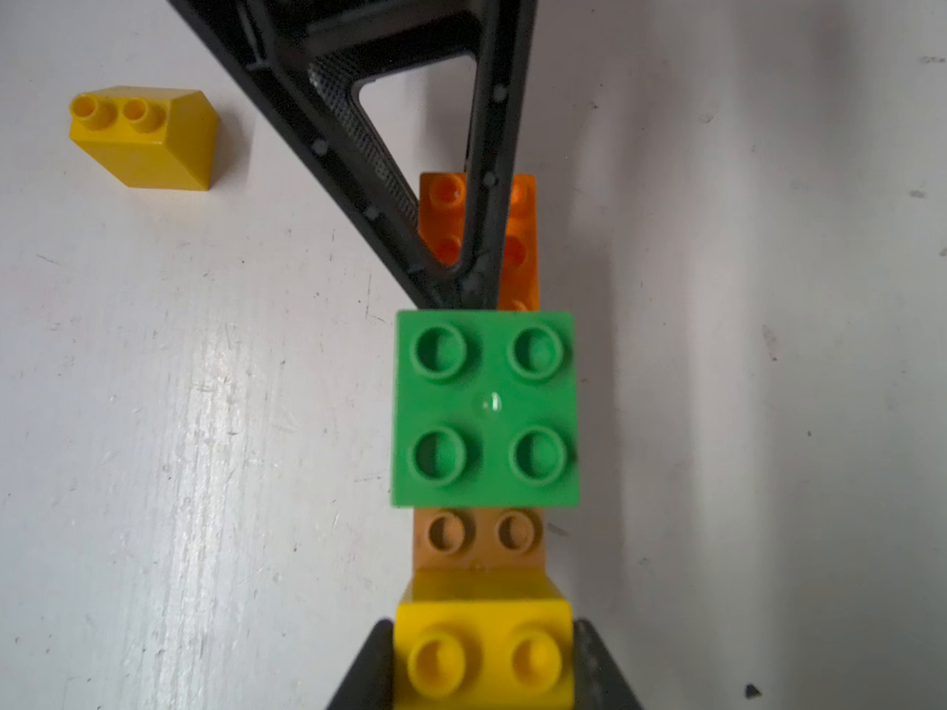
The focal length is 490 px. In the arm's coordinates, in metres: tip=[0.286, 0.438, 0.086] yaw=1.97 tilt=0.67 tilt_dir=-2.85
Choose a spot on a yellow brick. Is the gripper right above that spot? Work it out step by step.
Yellow brick: pixel (485, 676)
Going straight down, the gripper lands at: (480, 644)
Offset right in the picture ≈ 0.000 m
Offset up in the picture ≈ -0.001 m
Picture right, in the arm's axes = (cos(yaw), sin(yaw)) = (cos(1.97), sin(1.97)) = (-0.389, 0.921)
Picture up, in the arm's axes = (-sin(yaw), cos(yaw)) = (-0.921, -0.389)
Move = offset right * picture right + offset up * picture up = 0.000 * (-0.389, 0.921) + (-0.001) * (-0.921, -0.389) = (0.001, 0.000) m
Target = tip + move = (0.286, 0.438) + (0.001, 0.000) = (0.287, 0.438) m
Length of the move = sqrt(0.001^2 + 0.000^2) = 0.001 m
Lined up (within 0.02 m)? 0.001 < 0.02, so yes
